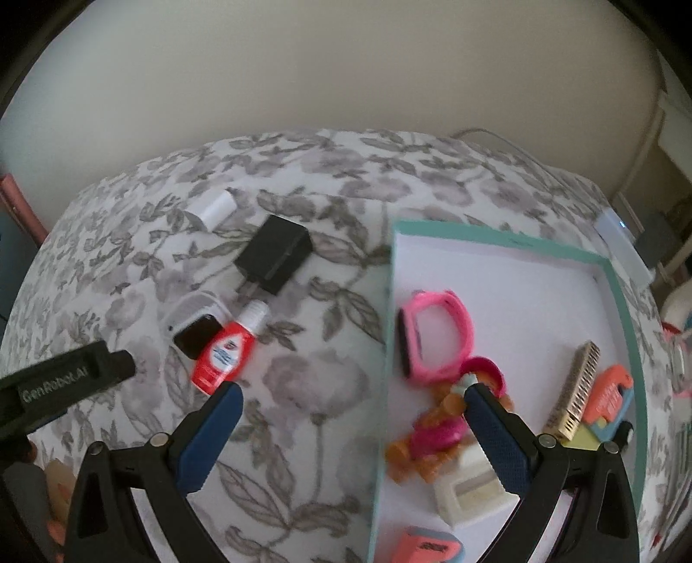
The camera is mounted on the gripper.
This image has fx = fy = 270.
**If the image's left-right axis were reversed, which side of the pink watch would the black adapter be on: right or left?
Options: left | right**
right

**In a frame centered on the black adapter with image x pointing right, is the x coordinate of the pink watch positive or negative?
Options: positive | negative**
positive

**Reading the picture upward from its lower edge, which comes last, the pink watch or the black adapter?
Options: the black adapter | the pink watch**
the black adapter

